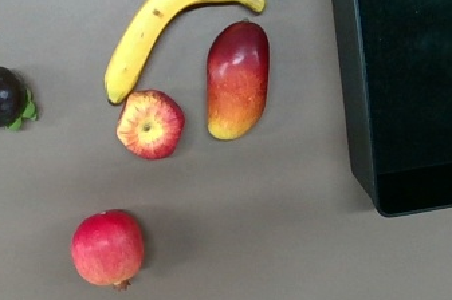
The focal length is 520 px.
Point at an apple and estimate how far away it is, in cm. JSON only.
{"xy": [150, 123], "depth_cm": 51.5}
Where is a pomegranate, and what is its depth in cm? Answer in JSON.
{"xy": [109, 237], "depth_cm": 53.7}
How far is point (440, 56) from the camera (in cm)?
55.6
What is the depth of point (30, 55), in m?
0.556
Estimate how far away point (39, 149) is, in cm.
57.7
